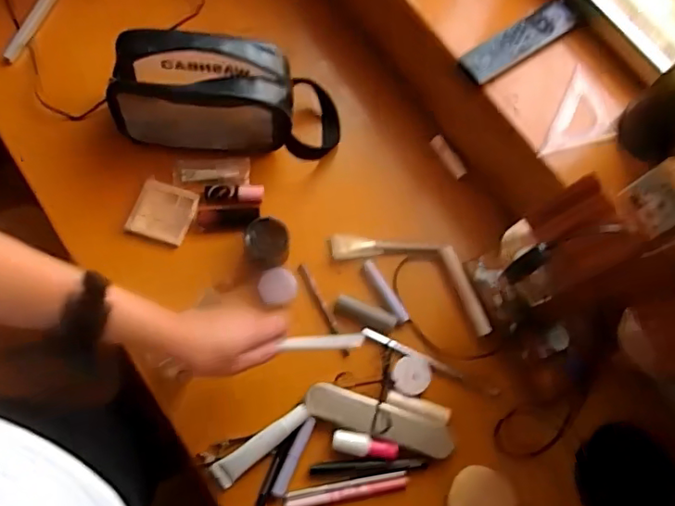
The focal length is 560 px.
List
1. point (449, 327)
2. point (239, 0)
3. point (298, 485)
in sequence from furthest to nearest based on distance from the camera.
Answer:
point (239, 0), point (449, 327), point (298, 485)

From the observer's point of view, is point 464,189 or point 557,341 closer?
point 557,341

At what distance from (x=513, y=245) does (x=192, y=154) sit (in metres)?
0.408

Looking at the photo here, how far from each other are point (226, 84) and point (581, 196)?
38.9 cm

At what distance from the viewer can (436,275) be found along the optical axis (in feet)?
2.307

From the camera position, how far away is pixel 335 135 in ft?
2.365

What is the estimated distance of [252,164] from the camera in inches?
29.36

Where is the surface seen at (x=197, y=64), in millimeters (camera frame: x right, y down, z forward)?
(-177, -238, 702)

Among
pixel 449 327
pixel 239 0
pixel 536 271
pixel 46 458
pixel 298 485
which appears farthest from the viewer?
pixel 239 0

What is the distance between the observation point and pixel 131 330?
0.473m

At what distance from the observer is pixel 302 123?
77.8 cm

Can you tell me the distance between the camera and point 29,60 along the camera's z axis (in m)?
0.750

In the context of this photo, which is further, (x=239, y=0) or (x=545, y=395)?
(x=239, y=0)

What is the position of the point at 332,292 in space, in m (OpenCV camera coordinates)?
(-0.006, 0.048, 0.680)

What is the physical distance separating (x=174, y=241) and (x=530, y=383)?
45.2 centimetres

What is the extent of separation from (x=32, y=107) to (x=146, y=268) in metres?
0.261

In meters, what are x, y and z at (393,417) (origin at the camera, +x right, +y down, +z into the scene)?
(0.062, 0.184, 0.626)

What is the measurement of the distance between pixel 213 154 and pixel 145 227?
127mm

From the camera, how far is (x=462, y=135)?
71.8 centimetres

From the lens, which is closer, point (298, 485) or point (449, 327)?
point (298, 485)

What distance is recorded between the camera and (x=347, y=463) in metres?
0.616

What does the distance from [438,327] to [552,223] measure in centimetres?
21.8

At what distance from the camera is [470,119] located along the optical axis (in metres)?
0.693
